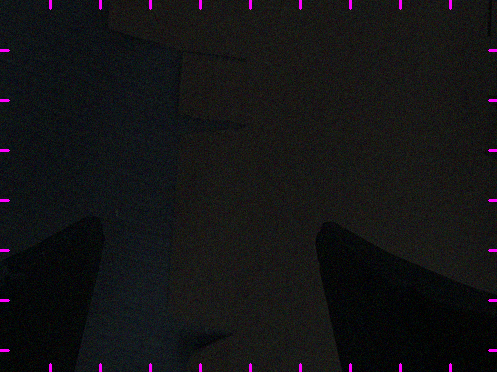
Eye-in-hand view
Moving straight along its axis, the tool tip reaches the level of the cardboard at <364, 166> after 16.5 centimeters.
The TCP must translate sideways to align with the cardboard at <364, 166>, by 14.5 centimeters to the right.
